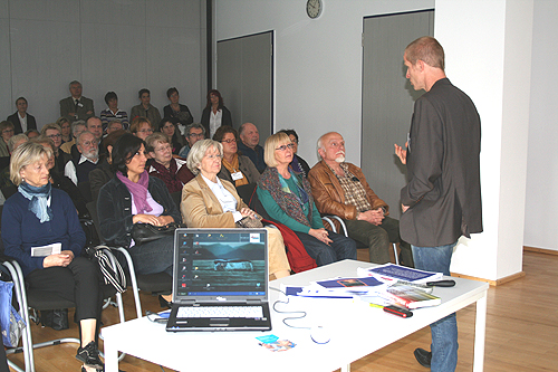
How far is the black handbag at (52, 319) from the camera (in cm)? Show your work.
Edges: (39, 319), (68, 319)
Real size ≈ 20.4 cm
Size in the image = 68 - 39 = 29 px
Focal length ≈ 540 px
Distance = focal length * real size / size in the image = 540 * 20.4 / 29 = 379.9 cm
